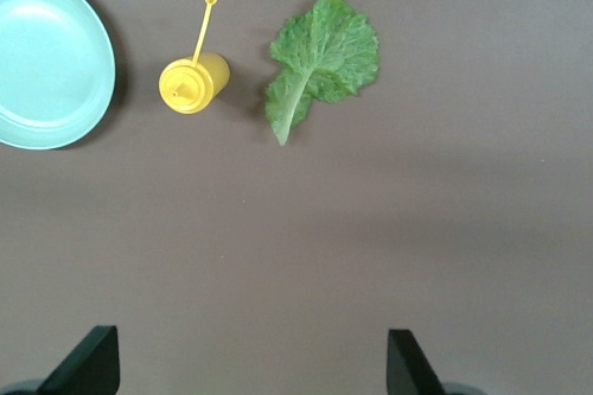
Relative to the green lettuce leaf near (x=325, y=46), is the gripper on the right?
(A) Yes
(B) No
B
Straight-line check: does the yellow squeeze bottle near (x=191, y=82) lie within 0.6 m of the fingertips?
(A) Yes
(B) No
A
